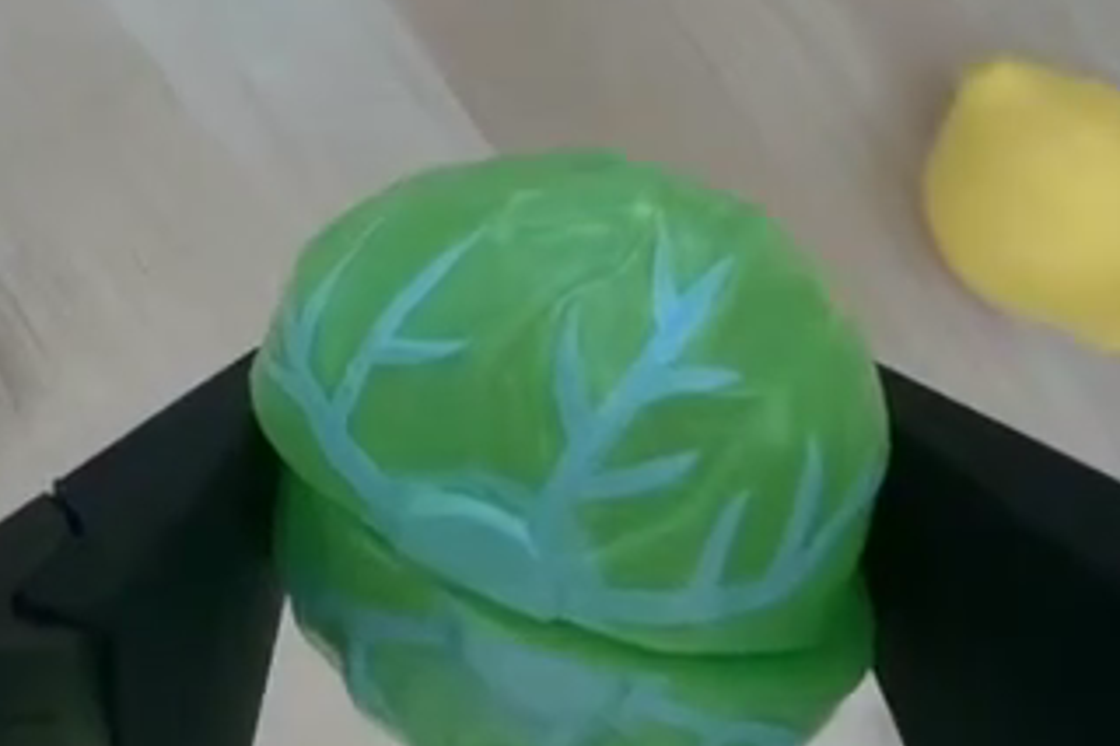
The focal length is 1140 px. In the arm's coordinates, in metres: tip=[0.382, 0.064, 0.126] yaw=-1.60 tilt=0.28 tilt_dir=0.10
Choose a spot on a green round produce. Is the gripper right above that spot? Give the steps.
Green round produce: pixel (565, 383)
Where the gripper would land: (572, 413)
Gap right in the image ≈ -0.002 m
Gap up in the image ≈ 0.010 m
Image right, in the arm's axes = (cos(yaw), sin(yaw)) = (cos(-1.60), sin(-1.60)) = (-0.029, -1.000)
Image up, in the arm's axes = (-sin(yaw), cos(yaw)) = (1.000, -0.029)
Move = gap right × image right + gap up × image up = -0.002 × (-0.029, -1.000) + 0.010 × (1.000, -0.029) = (0.010, 0.002) m
Target = tip + move = (0.382, 0.064) + (0.010, 0.002) = (0.392, 0.066) m
Length of the move = √(0.010² + 0.002²) = 0.010 m
Lined up (within 0.02 m)? 0.010 < 0.02, so yes
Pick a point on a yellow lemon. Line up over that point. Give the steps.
Yellow lemon: pixel (1055, 169)
Where the gripper would land: (572, 413)
Gap right in the image ≈ 0.089 m
Gap up in the image ≈ 0.020 m
Image right, in the arm's axes = (cos(yaw), sin(yaw)) = (cos(-1.60), sin(-1.60)) = (-0.029, -1.000)
Image up, in the arm's axes = (-sin(yaw), cos(yaw)) = (1.000, -0.029)
Move = gap right × image right + gap up × image up = 0.089 × (-0.029, -1.000) + 0.020 × (1.000, -0.029) = (0.017, -0.090) m
Target = tip + move = (0.382, 0.064) + (0.017, -0.090) = (0.399, -0.026) m
Length of the move = √(0.017² + (-0.090)²) = 0.092 m
Lined up before the move (within 0.02 m)? 0.092 ≥ 0.02, so no
